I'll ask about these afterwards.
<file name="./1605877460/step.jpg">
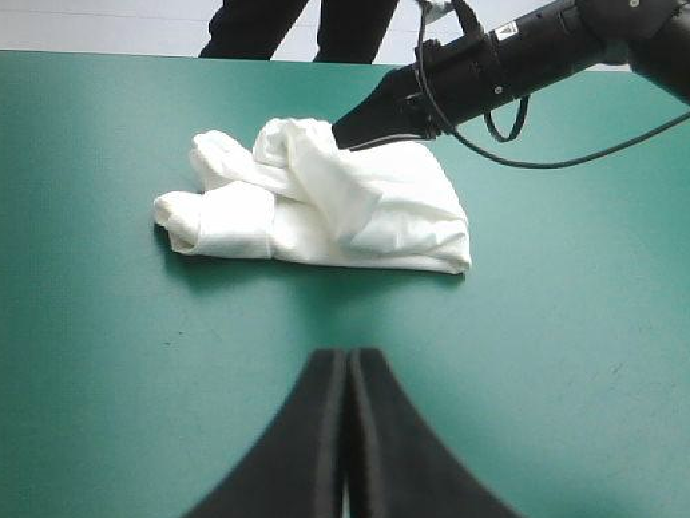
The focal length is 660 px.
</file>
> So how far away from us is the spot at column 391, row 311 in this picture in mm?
585 mm
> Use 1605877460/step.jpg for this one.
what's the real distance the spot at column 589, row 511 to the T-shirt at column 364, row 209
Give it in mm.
286 mm
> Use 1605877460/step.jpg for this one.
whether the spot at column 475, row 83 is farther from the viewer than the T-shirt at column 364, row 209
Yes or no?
no
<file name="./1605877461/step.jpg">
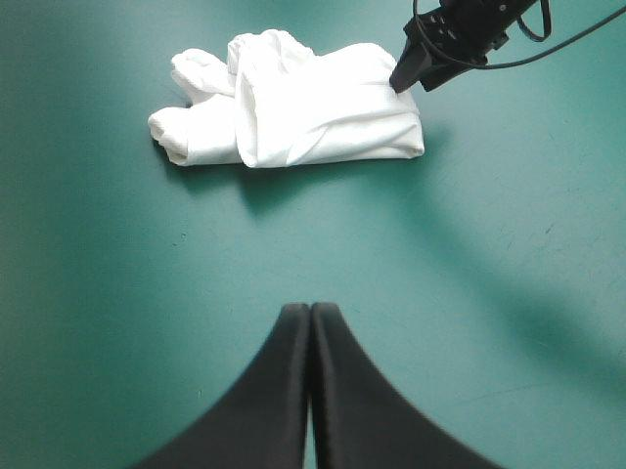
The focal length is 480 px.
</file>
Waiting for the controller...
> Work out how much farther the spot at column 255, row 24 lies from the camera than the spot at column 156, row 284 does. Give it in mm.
210 mm
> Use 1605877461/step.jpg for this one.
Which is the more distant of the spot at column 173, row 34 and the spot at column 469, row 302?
the spot at column 173, row 34
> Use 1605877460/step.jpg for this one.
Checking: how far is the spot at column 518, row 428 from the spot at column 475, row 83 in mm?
267 mm
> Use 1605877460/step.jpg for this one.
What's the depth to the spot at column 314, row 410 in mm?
94 mm
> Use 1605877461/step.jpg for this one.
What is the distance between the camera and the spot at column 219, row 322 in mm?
421 mm
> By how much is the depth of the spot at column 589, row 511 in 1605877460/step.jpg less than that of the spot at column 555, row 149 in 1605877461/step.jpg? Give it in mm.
86 mm
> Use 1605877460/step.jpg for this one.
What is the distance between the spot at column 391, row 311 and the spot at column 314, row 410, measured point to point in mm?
494 mm
